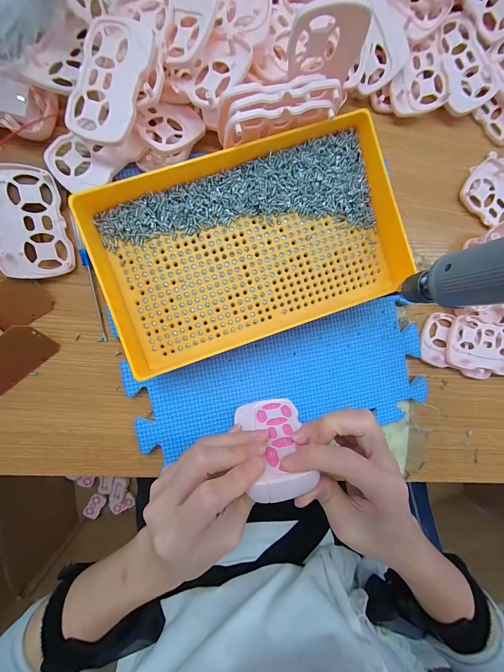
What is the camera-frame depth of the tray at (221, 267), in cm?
21.9
